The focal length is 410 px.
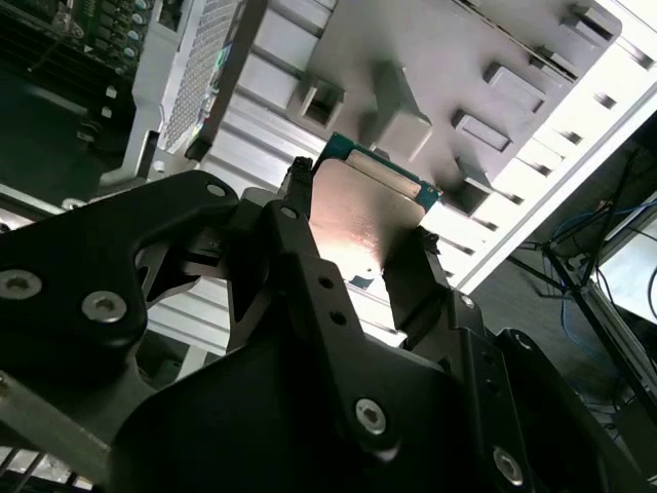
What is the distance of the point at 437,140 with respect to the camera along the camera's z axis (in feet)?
1.299

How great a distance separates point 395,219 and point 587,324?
6.220 feet

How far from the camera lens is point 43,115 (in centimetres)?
34.7

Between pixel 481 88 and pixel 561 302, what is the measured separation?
153.6 cm

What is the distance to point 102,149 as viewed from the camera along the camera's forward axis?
347mm

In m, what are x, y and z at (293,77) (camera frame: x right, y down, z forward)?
(-0.031, -0.154, 0.374)

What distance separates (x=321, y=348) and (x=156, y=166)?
0.760 feet

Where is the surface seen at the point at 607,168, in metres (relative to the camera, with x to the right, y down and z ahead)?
(0.890, -0.240, 1.279)

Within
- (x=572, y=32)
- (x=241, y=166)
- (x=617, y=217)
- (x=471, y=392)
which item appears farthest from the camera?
(x=617, y=217)

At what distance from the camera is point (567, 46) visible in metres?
0.341

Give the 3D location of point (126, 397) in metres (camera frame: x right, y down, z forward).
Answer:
(-0.031, 0.024, 0.062)

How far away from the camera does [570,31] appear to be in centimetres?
33.5

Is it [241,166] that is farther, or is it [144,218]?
[241,166]

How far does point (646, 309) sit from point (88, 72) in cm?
178.7

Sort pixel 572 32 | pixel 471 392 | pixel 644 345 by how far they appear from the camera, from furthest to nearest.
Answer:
pixel 644 345, pixel 572 32, pixel 471 392

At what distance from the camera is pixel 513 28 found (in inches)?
13.21

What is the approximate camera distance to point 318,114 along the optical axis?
0.359 metres

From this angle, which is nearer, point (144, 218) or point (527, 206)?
point (144, 218)

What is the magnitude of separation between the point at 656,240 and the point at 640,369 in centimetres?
48.5

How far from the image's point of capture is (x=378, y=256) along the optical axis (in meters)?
0.155

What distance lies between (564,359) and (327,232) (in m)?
2.044

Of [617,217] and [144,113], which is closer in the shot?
[144,113]

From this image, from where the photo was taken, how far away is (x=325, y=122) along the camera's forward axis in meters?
0.357
